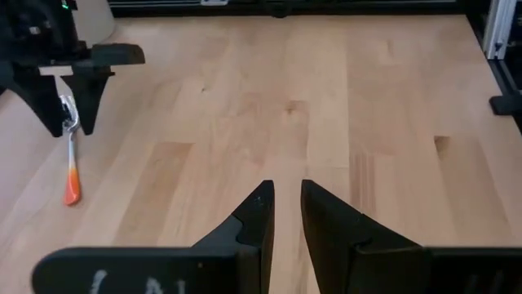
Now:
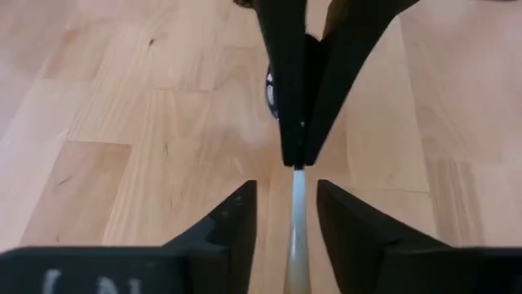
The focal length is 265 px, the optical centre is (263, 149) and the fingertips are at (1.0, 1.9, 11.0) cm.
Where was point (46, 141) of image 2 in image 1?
[146, 142]
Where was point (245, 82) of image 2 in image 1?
[254, 111]
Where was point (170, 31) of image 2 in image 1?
[213, 84]
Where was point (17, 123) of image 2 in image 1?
[132, 132]
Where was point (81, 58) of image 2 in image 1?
[164, 98]
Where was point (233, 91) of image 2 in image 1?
[247, 116]
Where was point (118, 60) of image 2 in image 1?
[185, 100]
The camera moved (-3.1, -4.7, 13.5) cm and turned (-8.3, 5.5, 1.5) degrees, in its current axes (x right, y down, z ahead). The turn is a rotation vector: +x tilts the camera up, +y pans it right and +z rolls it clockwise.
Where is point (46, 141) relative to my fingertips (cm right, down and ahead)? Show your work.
Same point in image 1: (146, 142)
Lens distortion: small
With the camera's turn undone = (146, 142) rotated by (8.3, -5.5, -1.5) degrees = (112, 105)
Disparity in x = 112 - 46 = 66 px
Pixels from centre = 112 - 263 = -151 px
Depth = (focal length * move right - pixels from centre * move ahead) / disparity = (265 * (-3.1) - (-151) * 13.5) / 66 = (-821.5 - (-2038.5)) / 66 = 1217 / 66 = 18.4 cm
Right of the camera: about -15.3 cm
Down from the camera: about -0.6 cm
Offset = (right, down, depth) - fingertips = (-15.3, -0.6, 18.4) - (1.0, 1.9, 11.0) = (-16.3, -2.5, 7.4) cm
Would closing now pinch that exact spot? no
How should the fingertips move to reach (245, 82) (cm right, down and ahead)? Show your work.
Same point in image 1: (254, 111)
Lens distortion: small, but the parallax is too slight for a reliable depth
Depth by eye: about 18.7 cm
Right of the camera = (x - centre x) * depth / focal length = (245 - 263) * 18.7 / 265 = -1.3 cm
Down from the camera = (y - centre y) * depth / focal length = (82 - 149) * 18.7 / 265 = -4.7 cm
Offset = (right, down, depth) - fingertips = (-1.3, -4.7, 18.7) - (1.0, 1.9, 11.0) = (-2.3, -6.6, 7.7) cm
Would closing now pinch that exact spot? no
